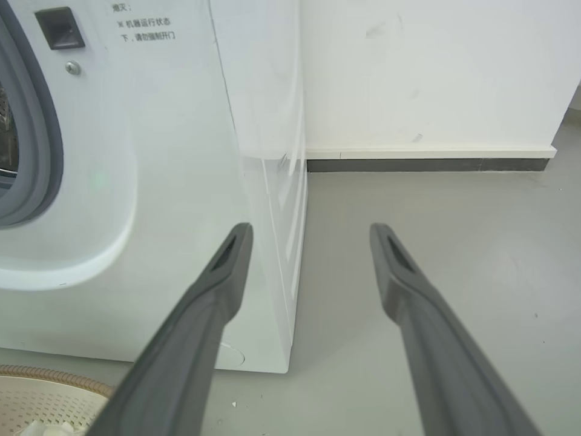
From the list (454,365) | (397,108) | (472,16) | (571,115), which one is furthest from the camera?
(571,115)

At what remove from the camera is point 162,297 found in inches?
13.17

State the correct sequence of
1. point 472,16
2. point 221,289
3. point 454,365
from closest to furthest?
1. point 454,365
2. point 221,289
3. point 472,16

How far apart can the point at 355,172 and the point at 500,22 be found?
48.1 centimetres

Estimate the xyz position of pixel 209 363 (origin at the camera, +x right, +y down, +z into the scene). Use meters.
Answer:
(-0.019, 0.034, 0.071)

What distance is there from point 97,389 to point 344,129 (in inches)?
29.01

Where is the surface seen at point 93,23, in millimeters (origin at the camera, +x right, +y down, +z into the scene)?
(-105, -104, 159)

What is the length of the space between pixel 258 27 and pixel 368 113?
0.584 meters

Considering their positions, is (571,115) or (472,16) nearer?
(472,16)

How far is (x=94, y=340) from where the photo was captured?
437 mm

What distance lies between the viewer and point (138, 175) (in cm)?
22.2

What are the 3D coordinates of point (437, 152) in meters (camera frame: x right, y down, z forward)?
(0.401, -0.180, 0.793)

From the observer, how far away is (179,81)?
0.566 ft

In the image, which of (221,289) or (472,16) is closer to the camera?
(221,289)

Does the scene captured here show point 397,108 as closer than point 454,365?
No

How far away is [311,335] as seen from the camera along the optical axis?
528mm

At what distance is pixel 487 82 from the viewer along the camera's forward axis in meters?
0.677

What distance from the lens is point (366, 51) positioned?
0.681 metres

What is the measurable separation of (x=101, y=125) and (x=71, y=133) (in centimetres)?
3.1

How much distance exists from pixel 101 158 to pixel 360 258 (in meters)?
0.521

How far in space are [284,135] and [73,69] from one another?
0.249 meters

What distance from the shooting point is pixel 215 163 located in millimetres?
208

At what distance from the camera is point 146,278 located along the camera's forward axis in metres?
0.311
